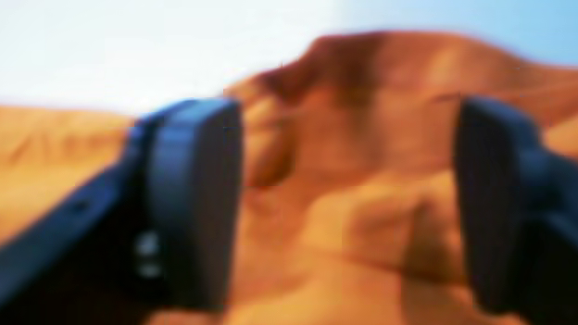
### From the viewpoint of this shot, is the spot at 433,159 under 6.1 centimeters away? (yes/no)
No

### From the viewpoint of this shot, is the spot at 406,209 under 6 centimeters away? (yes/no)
No

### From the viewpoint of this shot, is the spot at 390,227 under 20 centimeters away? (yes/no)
Yes

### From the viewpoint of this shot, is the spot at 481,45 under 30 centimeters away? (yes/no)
Yes

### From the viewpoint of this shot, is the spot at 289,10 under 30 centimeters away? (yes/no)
Yes

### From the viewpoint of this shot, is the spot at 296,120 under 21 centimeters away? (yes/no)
Yes

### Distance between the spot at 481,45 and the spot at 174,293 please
Approximately 10.9 centimeters

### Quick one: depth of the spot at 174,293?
Approximately 9.3 centimeters

